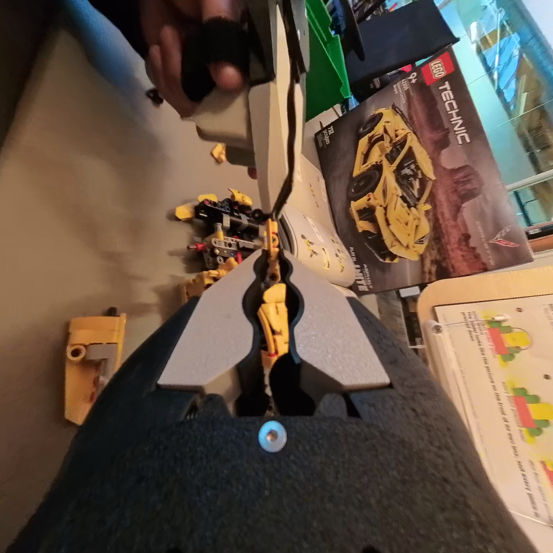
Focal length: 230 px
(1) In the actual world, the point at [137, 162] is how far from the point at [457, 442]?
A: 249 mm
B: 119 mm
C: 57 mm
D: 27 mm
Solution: A
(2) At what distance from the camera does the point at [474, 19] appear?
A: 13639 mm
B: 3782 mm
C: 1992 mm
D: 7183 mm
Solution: B
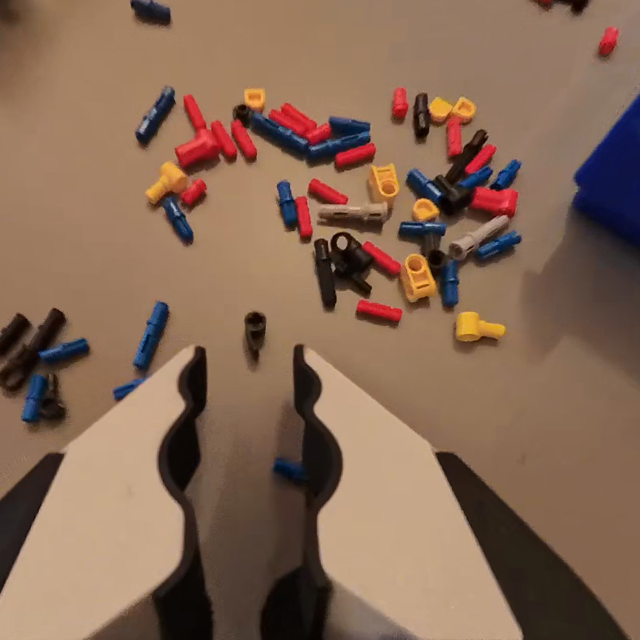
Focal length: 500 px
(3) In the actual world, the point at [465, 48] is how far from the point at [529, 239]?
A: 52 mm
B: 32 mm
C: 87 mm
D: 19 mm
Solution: C
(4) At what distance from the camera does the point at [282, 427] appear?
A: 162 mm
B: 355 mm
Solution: A
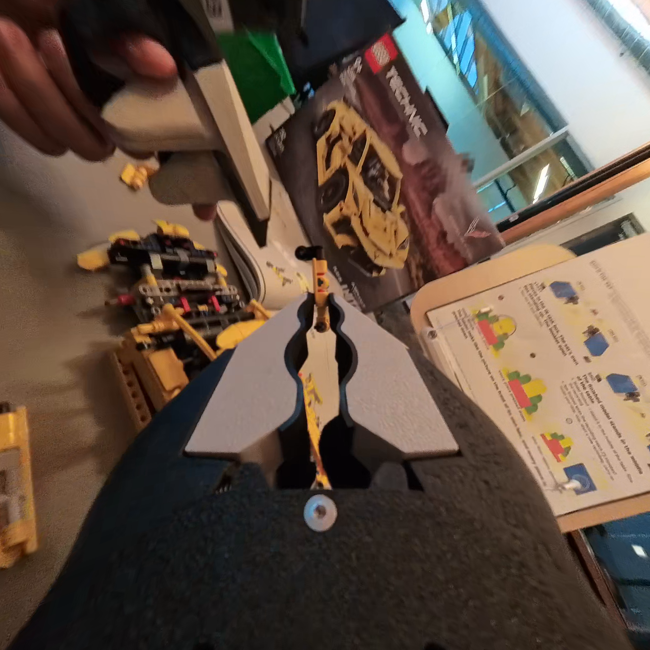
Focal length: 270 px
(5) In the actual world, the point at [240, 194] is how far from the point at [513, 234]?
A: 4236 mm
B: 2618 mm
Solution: B
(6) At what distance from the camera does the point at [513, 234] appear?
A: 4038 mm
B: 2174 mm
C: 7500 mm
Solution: B
